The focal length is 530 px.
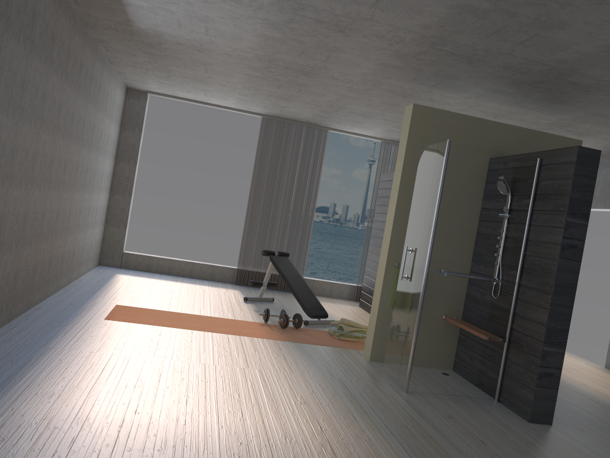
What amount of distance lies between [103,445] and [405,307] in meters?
2.71

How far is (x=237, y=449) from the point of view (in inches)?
110

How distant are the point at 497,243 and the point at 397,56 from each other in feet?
5.90

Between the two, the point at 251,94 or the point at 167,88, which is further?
the point at 167,88

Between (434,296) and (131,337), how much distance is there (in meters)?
2.59

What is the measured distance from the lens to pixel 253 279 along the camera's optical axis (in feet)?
28.1

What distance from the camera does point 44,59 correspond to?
421 centimetres

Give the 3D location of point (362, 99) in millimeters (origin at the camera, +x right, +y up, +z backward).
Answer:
(689, 1546, -6333)

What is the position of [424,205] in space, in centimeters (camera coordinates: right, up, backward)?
(102, 20, -449)

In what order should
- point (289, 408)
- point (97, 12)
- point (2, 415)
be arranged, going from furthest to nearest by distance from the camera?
point (97, 12)
point (289, 408)
point (2, 415)

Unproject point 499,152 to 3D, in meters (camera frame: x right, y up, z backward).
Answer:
(1.59, 0.63, -4.33)

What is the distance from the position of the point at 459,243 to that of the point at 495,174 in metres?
0.64

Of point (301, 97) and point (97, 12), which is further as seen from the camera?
point (301, 97)

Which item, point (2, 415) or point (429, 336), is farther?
point (429, 336)

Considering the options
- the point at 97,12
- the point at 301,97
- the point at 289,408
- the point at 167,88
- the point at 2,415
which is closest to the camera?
the point at 2,415

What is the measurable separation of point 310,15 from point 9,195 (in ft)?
8.56

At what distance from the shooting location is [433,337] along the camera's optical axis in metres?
4.31

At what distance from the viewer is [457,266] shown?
4.31 metres

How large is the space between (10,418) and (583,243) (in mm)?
3979

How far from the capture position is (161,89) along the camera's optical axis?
7.74 meters

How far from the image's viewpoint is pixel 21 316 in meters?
4.62

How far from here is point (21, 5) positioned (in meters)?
3.57

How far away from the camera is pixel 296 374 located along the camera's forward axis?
168 inches
